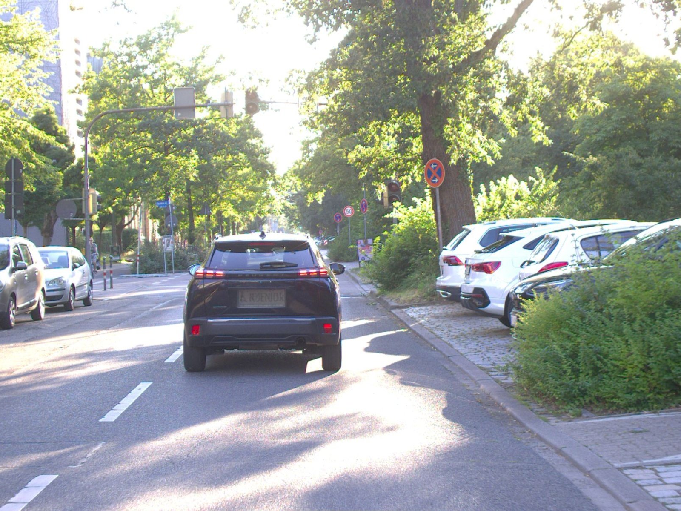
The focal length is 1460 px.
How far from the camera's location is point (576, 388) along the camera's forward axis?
12902 mm

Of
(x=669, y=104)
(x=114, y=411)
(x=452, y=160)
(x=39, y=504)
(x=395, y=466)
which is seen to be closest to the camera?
(x=39, y=504)

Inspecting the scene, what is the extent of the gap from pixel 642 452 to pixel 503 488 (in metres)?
1.73

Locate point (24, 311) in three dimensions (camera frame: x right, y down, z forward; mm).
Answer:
(-5717, 1003, 26356)

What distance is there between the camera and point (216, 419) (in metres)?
12.1

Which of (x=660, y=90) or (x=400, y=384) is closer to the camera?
(x=400, y=384)

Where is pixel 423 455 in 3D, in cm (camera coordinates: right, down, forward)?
(58, 139, 1016)

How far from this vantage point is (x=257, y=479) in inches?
359

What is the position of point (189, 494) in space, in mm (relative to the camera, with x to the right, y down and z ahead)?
(-894, 1407, 8635)

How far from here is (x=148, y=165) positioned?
2929 inches

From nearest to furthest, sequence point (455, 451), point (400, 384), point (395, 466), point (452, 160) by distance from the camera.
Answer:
point (395, 466) < point (455, 451) < point (400, 384) < point (452, 160)

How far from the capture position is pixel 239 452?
33.7ft

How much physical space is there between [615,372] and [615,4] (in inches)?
615

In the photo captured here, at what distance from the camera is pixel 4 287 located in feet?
85.1

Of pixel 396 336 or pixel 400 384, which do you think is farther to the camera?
pixel 396 336

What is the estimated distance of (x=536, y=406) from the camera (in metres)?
13.3

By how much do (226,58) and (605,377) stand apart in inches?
2408

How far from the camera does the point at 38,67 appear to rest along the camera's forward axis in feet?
138

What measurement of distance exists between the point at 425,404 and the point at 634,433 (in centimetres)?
274

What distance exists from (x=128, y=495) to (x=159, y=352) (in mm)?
10520

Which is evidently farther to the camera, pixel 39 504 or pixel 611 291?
pixel 611 291

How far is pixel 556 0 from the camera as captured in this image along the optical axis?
2718 cm

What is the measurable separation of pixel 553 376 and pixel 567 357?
0.30m
